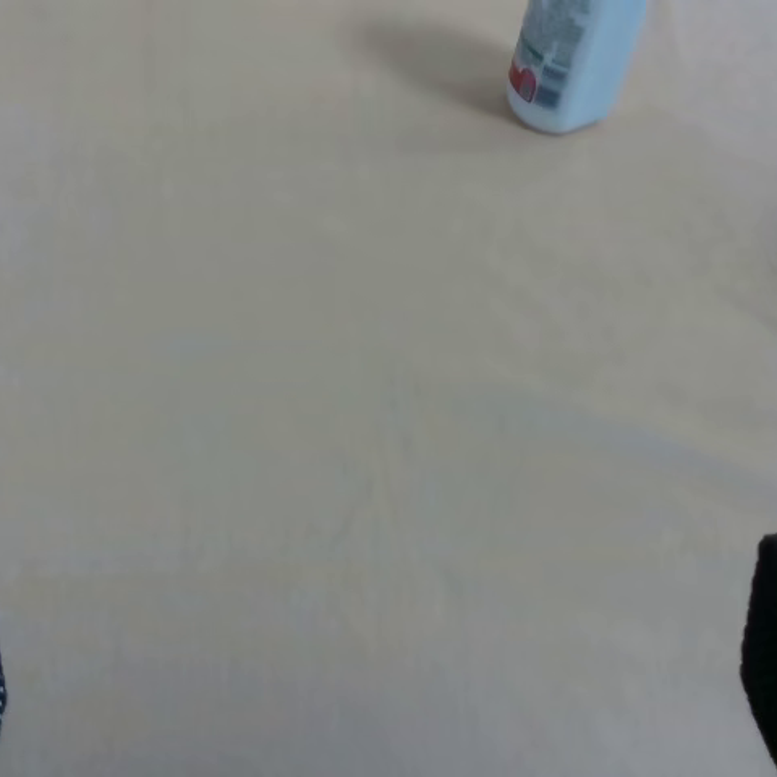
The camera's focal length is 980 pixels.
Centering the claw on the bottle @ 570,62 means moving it 11.6cm to the right and 2.5cm up.
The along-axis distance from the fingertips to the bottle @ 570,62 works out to 41.8cm.
